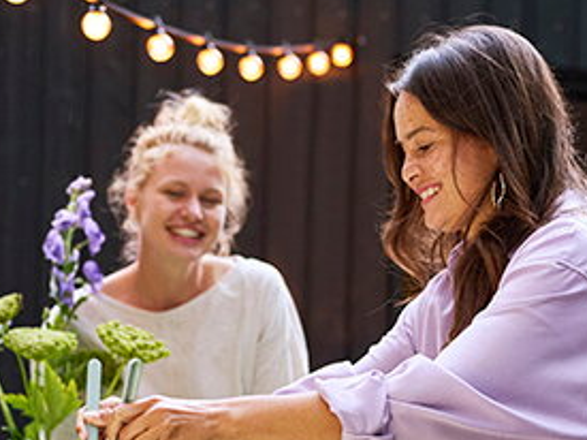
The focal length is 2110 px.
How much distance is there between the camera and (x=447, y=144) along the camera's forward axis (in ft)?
7.68

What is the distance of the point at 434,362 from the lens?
2170 millimetres

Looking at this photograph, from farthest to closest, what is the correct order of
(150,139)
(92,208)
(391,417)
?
1. (92,208)
2. (150,139)
3. (391,417)

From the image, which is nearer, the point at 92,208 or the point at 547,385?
the point at 547,385

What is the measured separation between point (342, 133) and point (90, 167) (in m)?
0.78

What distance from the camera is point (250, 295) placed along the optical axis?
390 cm

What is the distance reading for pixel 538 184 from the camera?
7.67 ft

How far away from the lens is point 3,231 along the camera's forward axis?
20.4 ft

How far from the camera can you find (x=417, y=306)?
256 centimetres

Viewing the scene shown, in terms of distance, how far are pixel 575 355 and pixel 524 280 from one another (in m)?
0.10

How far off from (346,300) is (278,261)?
0.78ft

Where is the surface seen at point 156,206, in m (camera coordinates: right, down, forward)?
(-0.25, -0.02, 3.84)

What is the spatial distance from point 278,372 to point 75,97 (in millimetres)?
2628

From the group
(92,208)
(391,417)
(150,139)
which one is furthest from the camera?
(92,208)

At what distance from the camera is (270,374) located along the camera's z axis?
387 centimetres

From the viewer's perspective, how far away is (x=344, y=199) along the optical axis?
647cm

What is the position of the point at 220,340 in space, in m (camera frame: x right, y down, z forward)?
(-0.13, 0.22, 3.86)

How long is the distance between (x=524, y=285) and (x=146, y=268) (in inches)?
70.0

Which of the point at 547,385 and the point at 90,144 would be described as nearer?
the point at 547,385

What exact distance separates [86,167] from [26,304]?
45 cm

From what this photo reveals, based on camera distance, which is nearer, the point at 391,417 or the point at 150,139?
the point at 391,417

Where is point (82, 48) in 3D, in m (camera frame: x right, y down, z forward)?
(-0.63, -0.51, 6.39)

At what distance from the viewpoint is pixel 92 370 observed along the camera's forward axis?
7.41 ft
